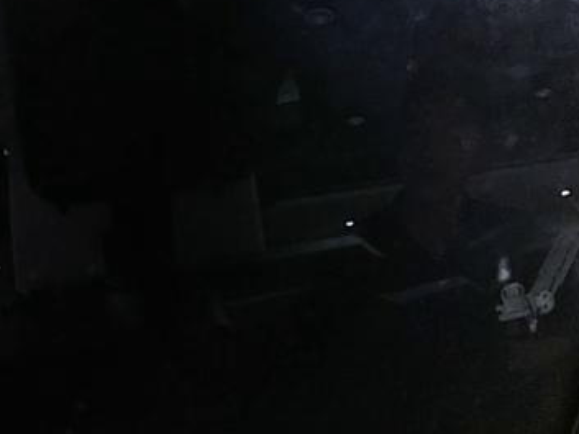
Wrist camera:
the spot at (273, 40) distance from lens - 1.6 inches
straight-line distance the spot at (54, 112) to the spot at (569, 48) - 1.6 inches
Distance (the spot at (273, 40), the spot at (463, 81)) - 0.6 inches
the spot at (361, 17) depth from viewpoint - 1.6 inches
